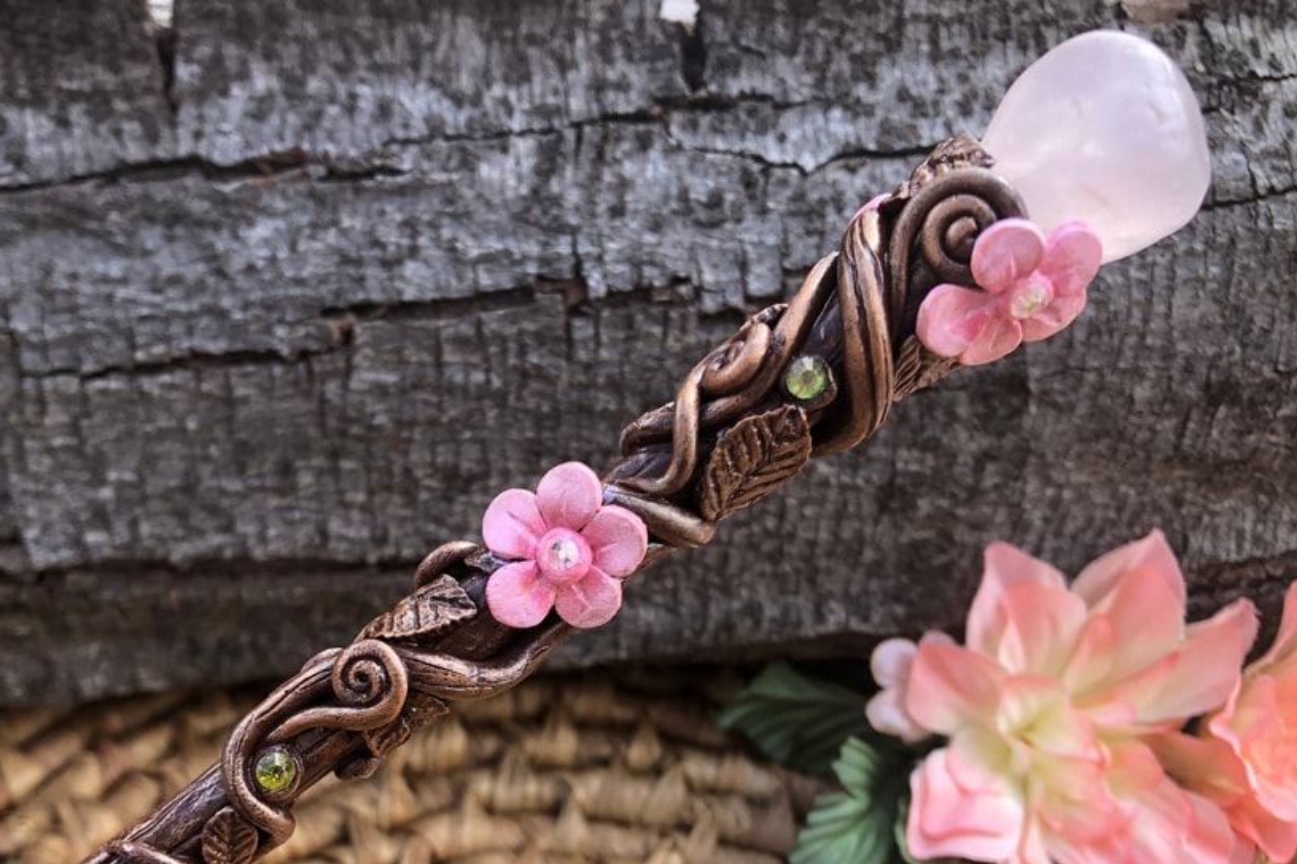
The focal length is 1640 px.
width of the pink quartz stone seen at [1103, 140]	2 cm.
